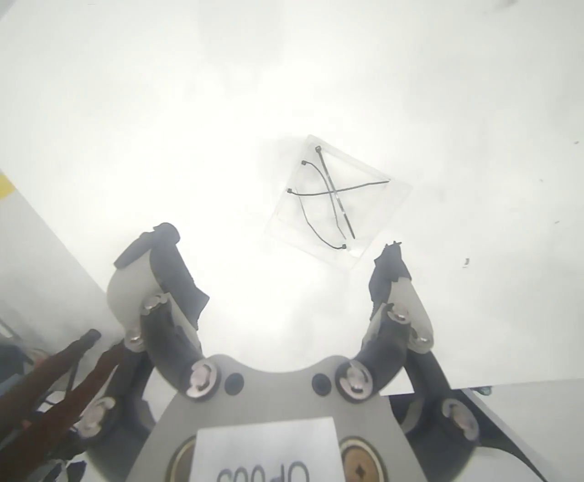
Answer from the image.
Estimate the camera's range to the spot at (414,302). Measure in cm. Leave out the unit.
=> 9
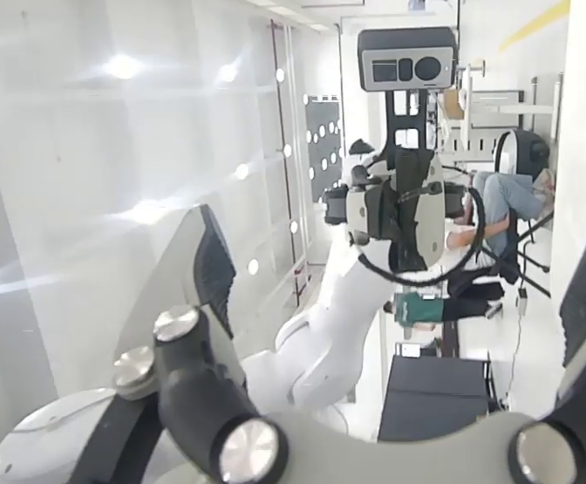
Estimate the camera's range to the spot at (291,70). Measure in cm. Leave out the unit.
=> 659
